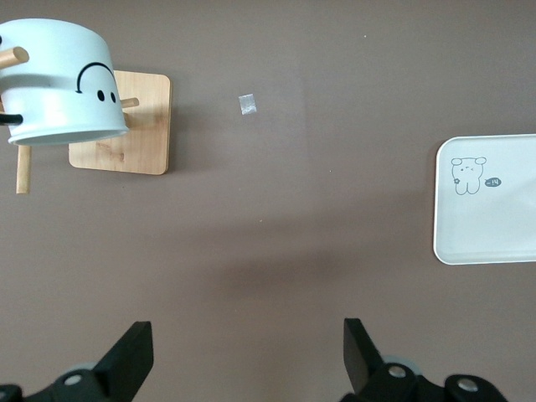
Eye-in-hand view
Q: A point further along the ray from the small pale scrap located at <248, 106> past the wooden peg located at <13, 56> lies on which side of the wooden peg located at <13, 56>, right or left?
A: Left
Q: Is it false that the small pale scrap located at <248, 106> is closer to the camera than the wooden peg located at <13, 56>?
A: Yes
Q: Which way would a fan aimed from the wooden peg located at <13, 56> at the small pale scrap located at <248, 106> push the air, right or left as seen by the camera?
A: Right
